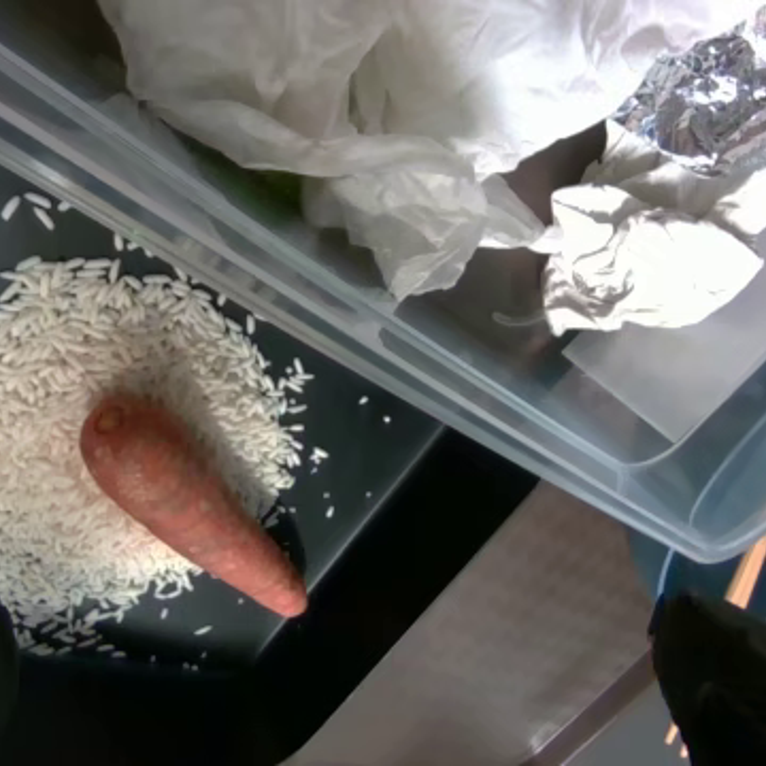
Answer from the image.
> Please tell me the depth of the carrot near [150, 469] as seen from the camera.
7.1 in
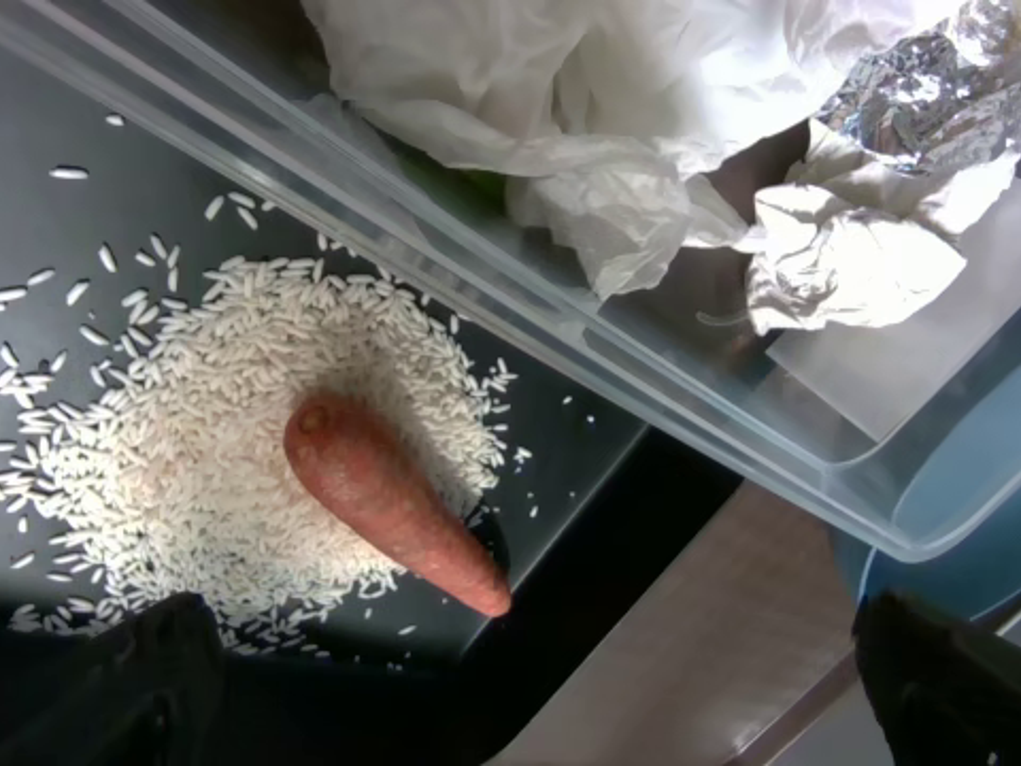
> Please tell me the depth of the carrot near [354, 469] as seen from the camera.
7.1 in
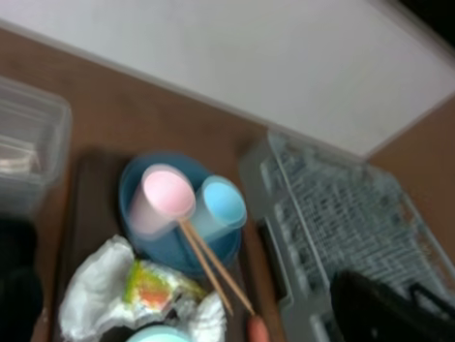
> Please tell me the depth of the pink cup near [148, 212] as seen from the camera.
15.7 in
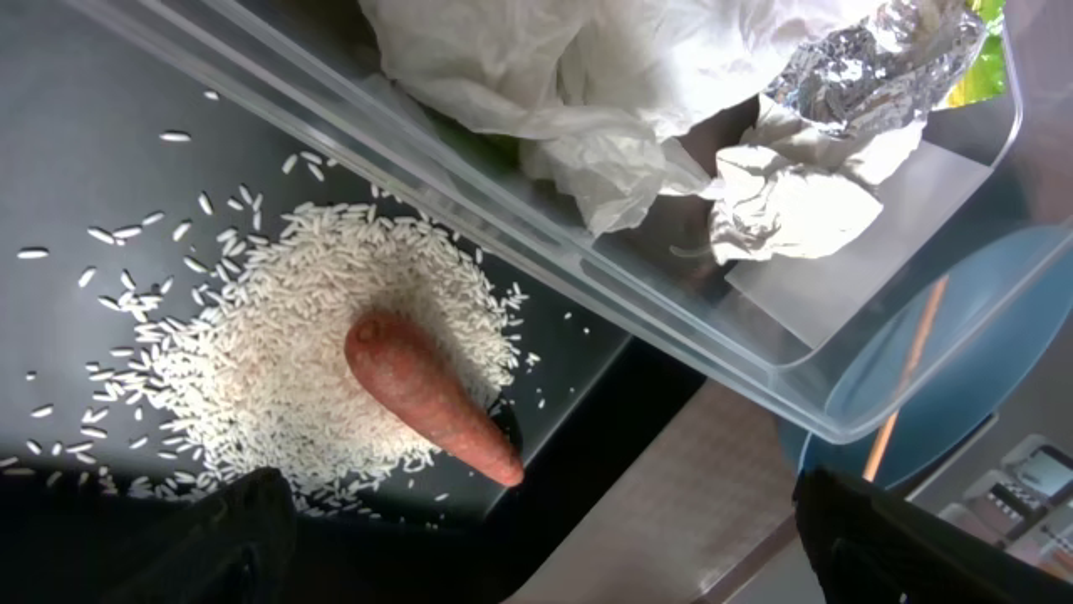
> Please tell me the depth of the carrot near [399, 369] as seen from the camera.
7.1 in
